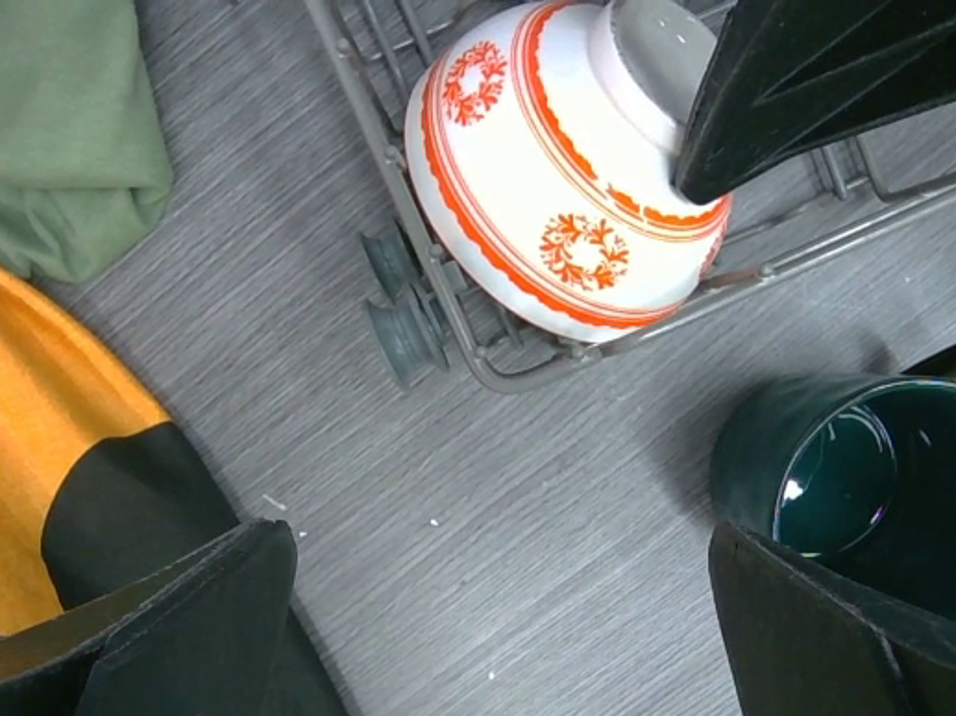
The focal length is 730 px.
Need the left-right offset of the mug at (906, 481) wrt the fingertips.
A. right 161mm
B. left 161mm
A. right 161mm
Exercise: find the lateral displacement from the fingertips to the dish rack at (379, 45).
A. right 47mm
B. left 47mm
B. left 47mm
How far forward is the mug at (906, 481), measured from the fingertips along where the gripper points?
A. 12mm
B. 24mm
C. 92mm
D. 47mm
C. 92mm
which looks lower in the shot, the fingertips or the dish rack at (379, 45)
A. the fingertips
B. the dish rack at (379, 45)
A. the fingertips
